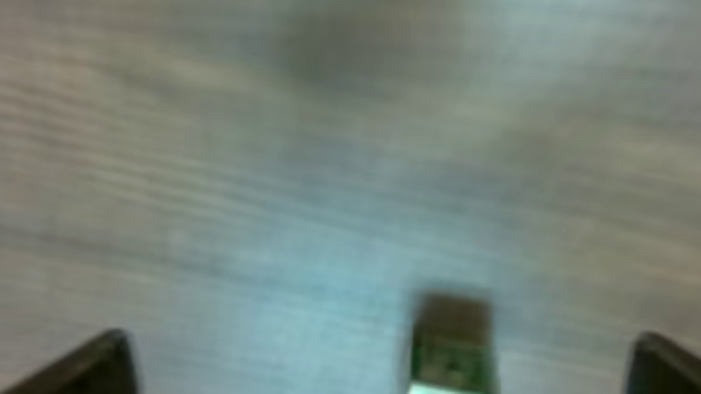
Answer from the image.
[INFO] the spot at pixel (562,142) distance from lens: 18.5 centimetres
